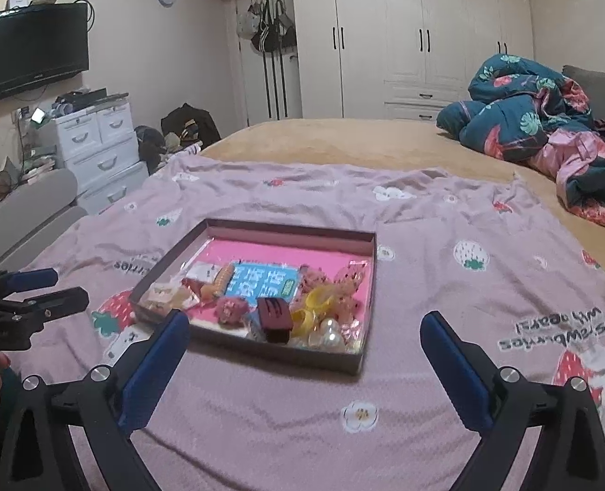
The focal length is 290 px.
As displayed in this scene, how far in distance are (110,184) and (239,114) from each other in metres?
2.41

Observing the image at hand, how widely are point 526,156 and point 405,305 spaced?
3.153 ft

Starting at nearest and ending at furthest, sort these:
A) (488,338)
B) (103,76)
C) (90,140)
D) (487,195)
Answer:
(488,338), (487,195), (90,140), (103,76)

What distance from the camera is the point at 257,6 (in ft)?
8.03

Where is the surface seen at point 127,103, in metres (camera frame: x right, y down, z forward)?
(-1.053, -0.840, 1.322)

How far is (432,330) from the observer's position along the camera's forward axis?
0.332 feet

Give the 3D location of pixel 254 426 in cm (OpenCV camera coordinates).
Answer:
(-4.5, 16.8, 22.5)

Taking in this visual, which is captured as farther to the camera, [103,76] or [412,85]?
[412,85]

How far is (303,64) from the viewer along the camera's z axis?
2.32 metres

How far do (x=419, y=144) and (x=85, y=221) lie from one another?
1213mm

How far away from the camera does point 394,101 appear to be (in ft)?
7.64

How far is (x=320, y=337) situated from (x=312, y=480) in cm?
14.7

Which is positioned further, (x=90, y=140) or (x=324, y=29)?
(x=324, y=29)

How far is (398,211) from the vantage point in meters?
0.54

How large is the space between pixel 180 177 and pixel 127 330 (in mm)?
582

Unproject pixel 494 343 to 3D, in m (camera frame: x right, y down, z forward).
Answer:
(0.225, 0.117, 0.267)

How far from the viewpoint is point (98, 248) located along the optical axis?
48.4 cm

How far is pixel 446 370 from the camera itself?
85 millimetres

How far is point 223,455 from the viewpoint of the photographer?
0.20 meters

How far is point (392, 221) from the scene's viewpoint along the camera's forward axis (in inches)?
20.15

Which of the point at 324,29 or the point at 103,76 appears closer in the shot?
the point at 103,76

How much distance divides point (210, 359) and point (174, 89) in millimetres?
2638

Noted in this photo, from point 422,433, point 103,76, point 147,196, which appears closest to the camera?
point 422,433
